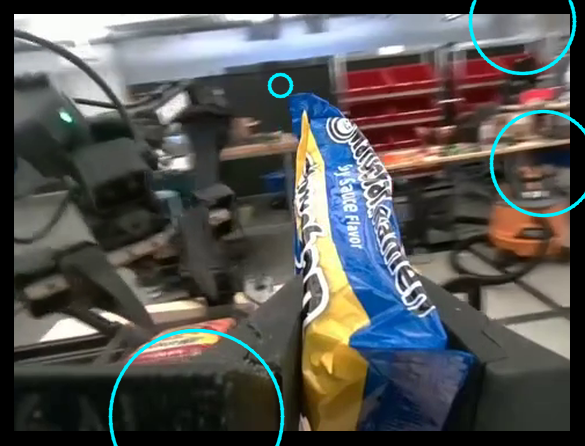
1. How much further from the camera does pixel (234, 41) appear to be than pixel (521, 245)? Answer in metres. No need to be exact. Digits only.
2.2
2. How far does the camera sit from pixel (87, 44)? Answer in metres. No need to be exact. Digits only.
4.4
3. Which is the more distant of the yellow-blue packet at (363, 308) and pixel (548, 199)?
pixel (548, 199)
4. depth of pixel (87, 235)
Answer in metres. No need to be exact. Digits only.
0.3
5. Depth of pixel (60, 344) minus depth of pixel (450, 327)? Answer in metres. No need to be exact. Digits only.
0.6
